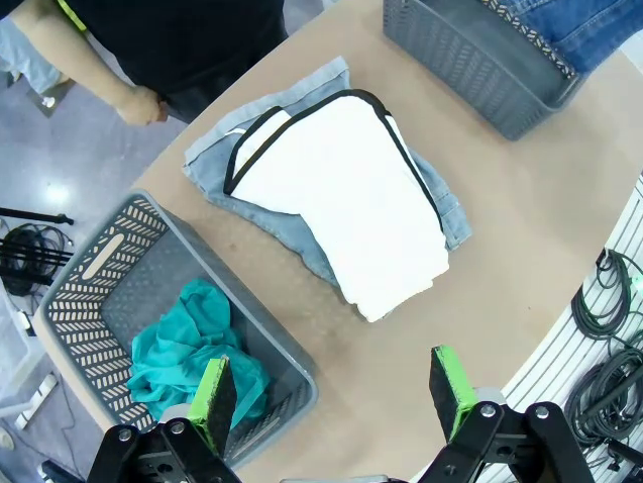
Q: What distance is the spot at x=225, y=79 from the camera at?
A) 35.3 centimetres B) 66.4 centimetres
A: B)
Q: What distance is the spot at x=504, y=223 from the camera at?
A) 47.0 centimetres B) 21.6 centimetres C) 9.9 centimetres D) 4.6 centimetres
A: A)
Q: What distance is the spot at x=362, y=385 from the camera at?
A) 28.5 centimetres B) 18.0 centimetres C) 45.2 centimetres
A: C)
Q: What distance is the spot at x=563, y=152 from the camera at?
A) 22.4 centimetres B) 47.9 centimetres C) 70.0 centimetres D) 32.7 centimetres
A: B)
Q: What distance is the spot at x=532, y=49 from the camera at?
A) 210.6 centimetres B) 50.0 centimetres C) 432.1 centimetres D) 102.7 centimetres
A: B)
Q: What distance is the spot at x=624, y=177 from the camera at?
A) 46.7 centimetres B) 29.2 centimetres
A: A)
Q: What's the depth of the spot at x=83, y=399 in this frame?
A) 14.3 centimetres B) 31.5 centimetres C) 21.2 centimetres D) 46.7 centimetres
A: D)
